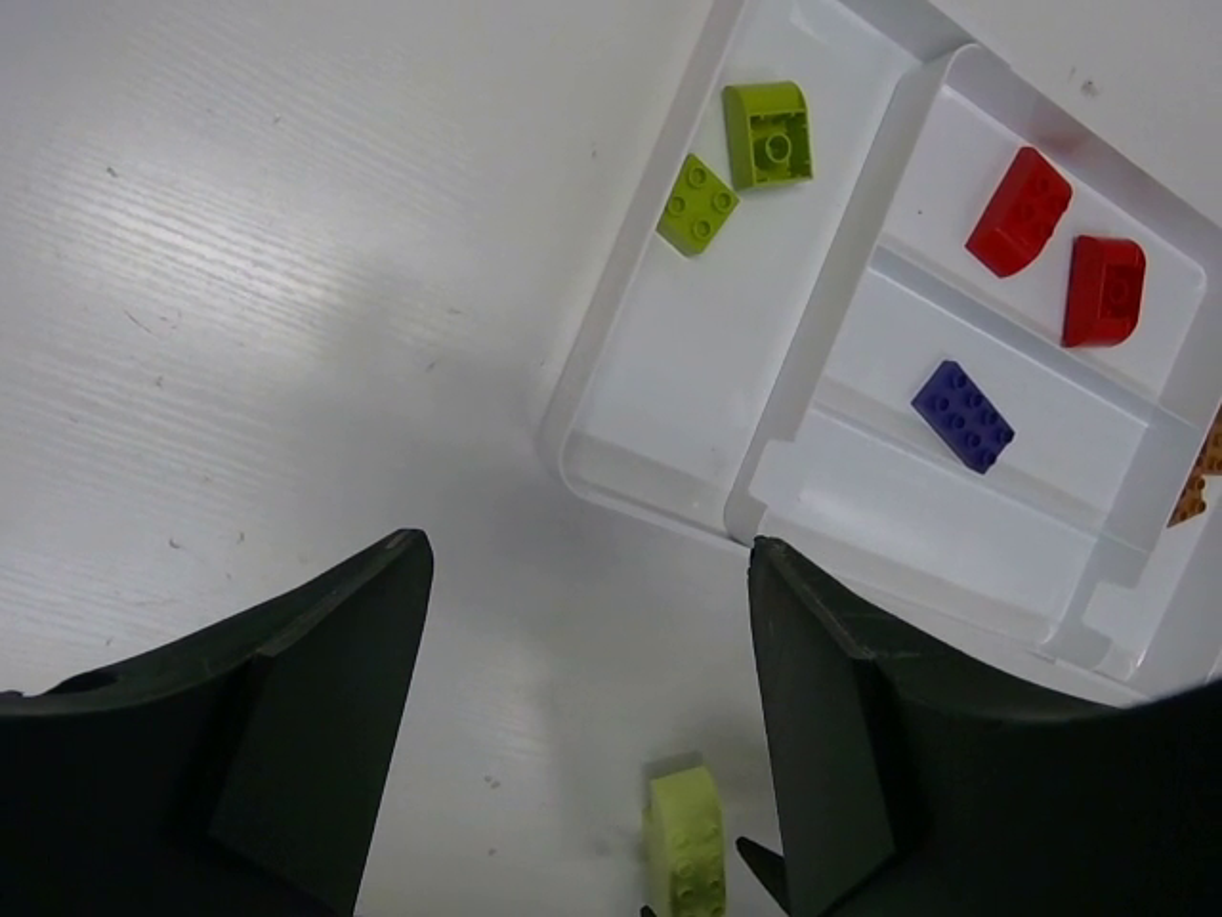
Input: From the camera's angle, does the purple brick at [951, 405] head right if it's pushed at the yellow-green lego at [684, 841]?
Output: No.
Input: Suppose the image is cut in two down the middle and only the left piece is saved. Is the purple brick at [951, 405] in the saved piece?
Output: No.
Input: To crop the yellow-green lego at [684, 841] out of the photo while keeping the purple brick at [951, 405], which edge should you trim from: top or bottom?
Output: Bottom.
